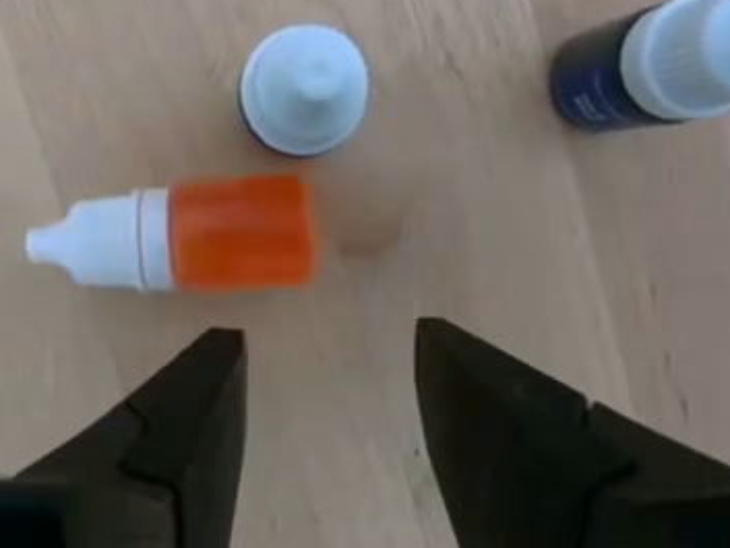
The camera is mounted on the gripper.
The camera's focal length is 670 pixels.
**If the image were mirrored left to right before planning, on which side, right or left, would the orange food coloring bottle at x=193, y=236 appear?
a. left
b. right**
b

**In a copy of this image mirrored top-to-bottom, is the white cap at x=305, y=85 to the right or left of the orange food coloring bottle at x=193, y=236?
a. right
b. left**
a

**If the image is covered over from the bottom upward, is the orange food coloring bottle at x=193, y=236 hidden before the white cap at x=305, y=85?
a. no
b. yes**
b

